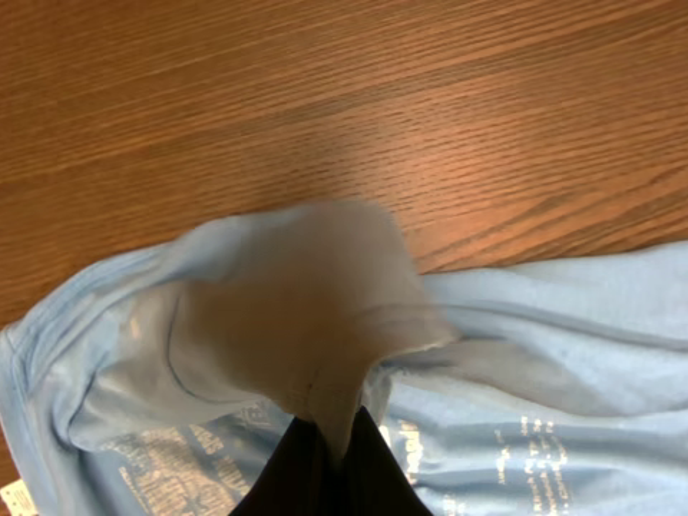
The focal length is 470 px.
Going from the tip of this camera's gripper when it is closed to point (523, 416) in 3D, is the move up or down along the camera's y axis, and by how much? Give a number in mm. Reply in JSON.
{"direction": "down", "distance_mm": 69}

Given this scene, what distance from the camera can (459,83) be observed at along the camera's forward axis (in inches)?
11.37

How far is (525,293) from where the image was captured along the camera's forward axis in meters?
0.30

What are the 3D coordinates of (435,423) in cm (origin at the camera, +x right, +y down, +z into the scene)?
(5.9, 10.8, 30.3)

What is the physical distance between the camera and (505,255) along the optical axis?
29.6 cm

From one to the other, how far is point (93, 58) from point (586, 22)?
307 mm

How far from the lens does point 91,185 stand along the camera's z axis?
0.29 m

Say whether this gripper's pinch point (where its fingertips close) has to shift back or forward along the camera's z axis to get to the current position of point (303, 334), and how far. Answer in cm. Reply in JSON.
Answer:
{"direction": "forward", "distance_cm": 20.2}

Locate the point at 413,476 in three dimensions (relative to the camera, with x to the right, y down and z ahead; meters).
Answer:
(0.046, 0.145, 0.307)

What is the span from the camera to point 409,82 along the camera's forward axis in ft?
0.95

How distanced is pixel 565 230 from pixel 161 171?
0.849ft

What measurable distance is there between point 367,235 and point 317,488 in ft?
0.77

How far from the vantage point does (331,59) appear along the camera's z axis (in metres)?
0.29

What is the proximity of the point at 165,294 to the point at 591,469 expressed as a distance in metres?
0.30

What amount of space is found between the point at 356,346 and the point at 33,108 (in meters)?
0.26

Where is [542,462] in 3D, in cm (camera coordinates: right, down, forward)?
(13.0, 13.4, 30.6)

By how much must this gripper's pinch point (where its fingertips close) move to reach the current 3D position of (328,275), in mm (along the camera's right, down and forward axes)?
(-7, -23, 203)

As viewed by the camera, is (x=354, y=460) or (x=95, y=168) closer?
(x=354, y=460)

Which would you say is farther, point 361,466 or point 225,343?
point 225,343

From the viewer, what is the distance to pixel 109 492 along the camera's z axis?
0.31 metres

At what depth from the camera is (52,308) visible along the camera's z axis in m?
0.30

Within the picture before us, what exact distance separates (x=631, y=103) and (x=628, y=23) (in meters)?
0.05

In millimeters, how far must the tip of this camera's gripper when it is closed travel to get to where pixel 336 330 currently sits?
204

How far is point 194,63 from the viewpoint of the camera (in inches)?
11.39

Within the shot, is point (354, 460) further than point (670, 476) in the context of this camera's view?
No
